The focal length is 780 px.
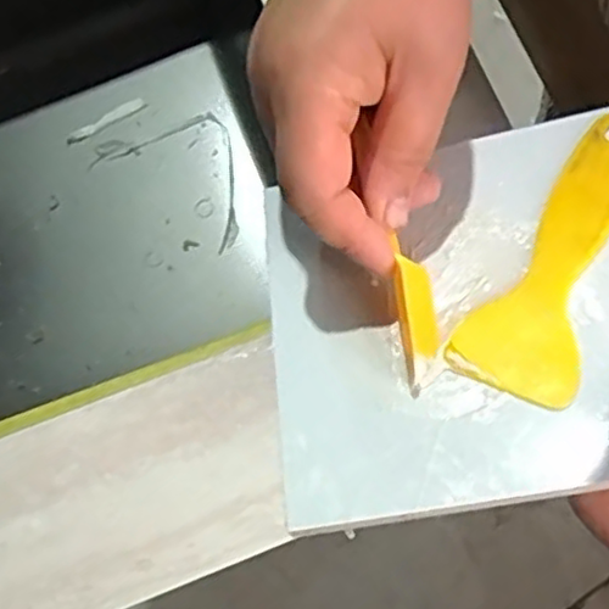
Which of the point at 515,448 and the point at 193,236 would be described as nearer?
the point at 515,448

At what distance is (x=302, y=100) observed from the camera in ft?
0.814

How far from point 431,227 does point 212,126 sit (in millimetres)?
390

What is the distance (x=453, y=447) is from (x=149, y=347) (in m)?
0.380

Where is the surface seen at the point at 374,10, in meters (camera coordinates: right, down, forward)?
(0.022, -0.094, 0.251)

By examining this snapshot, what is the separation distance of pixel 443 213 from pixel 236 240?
1.118 ft

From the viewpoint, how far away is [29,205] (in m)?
0.653

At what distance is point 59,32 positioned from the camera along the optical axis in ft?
2.180

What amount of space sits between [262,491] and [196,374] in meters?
0.069

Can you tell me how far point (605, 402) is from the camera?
10.39 inches

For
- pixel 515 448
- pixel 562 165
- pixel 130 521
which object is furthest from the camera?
pixel 130 521

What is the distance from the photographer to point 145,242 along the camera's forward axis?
641mm

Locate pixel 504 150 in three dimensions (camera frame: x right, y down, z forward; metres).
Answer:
(0.083, -0.064, 0.324)

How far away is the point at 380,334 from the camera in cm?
30.0

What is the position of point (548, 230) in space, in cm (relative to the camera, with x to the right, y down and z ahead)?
(9.3, -2.8, 29.7)

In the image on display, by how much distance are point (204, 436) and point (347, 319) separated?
0.422 ft

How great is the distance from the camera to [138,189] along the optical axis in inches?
25.77

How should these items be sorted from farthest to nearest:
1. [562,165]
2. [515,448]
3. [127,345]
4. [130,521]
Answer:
1. [127,345]
2. [130,521]
3. [562,165]
4. [515,448]

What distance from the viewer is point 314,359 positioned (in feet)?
0.993

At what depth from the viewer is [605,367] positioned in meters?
0.270

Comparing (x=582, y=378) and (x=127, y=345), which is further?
(x=127, y=345)

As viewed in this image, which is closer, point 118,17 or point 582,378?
point 582,378

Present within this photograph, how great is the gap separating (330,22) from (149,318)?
40.6 centimetres
